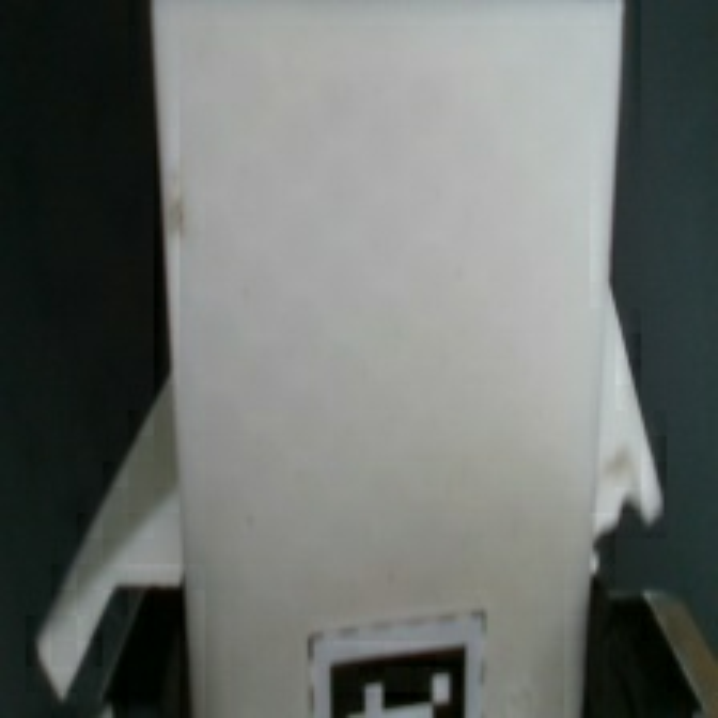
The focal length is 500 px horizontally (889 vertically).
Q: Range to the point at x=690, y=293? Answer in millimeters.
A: 250 mm.
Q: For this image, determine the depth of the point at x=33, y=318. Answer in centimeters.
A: 22.3 cm.
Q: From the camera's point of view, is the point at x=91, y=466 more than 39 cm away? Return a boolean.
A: False
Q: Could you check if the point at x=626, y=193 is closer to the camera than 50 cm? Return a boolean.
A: True
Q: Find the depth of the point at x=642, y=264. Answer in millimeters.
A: 246 mm.
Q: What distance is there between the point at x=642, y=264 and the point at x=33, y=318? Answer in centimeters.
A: 28.1 cm.
